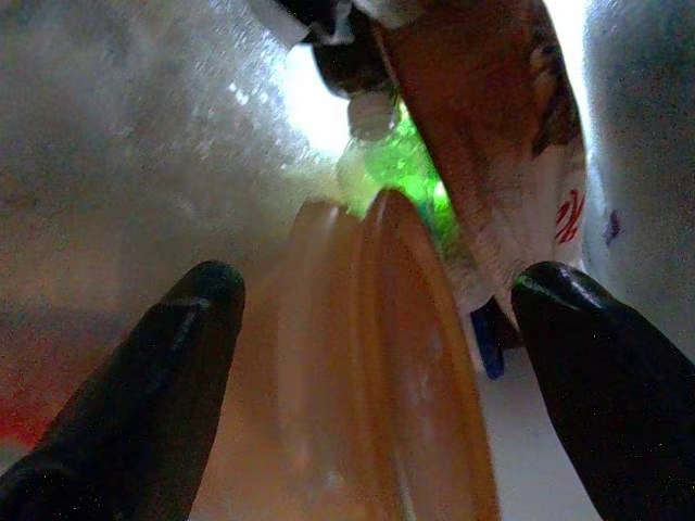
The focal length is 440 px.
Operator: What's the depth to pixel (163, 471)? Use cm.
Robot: 6.5 centimetres
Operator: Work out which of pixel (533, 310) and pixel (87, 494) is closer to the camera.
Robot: pixel (87, 494)
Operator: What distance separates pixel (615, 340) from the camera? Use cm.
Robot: 6.9 centimetres
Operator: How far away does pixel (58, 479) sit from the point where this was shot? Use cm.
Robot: 5.2 centimetres
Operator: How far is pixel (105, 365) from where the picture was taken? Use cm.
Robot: 6.4 centimetres
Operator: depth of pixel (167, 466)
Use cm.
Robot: 6.6 centimetres
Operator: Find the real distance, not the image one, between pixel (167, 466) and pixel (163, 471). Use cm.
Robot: 0.1 centimetres
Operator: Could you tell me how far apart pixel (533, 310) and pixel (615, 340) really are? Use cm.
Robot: 2.3 centimetres
